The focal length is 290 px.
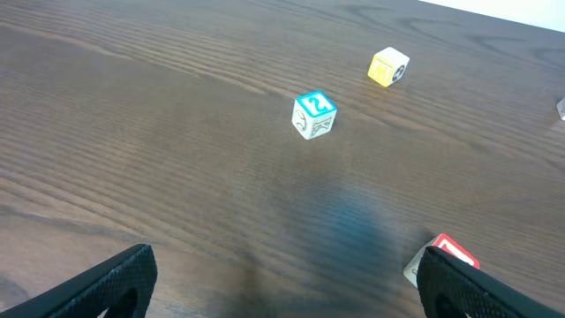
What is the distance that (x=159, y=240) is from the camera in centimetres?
20.6

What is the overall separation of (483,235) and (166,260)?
0.250 metres

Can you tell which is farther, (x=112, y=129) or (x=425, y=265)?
(x=112, y=129)

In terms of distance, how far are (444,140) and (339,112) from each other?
0.113 m

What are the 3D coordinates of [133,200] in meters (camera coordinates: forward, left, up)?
(0.223, 0.118, -0.032)

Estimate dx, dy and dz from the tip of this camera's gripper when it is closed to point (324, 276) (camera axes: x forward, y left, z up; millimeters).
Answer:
(107, -29, -49)

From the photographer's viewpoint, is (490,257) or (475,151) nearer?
(490,257)

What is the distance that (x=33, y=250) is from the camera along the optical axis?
0.635 feet

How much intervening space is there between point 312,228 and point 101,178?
17.5cm

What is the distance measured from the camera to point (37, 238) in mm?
199

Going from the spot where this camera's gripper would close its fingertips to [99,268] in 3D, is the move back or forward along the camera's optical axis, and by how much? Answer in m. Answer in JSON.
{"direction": "back", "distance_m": 0.022}

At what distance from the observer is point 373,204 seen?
242mm

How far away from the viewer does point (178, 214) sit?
8.65 inches

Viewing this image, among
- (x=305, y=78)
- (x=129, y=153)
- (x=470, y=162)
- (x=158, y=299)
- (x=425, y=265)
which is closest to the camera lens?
(x=425, y=265)

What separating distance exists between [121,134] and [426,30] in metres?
0.449

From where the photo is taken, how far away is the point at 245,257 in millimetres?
205

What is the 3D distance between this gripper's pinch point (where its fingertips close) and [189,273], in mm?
127

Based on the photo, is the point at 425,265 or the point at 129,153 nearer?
the point at 425,265

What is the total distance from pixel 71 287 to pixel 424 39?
0.488m

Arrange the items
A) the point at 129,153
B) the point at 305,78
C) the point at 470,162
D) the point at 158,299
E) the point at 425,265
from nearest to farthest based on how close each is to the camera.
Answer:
the point at 425,265 → the point at 158,299 → the point at 129,153 → the point at 470,162 → the point at 305,78

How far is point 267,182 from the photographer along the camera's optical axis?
9.63 inches

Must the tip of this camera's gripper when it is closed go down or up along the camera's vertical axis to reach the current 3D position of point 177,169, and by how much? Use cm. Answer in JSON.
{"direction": "up", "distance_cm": 2.5}

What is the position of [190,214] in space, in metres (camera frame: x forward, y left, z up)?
(0.221, 0.073, -0.042)

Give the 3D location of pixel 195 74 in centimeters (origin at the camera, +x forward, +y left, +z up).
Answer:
(32.1, 10.0, 9.5)

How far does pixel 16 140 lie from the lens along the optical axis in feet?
0.804

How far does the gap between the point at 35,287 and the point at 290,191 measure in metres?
0.182

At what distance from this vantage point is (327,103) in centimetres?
26.5
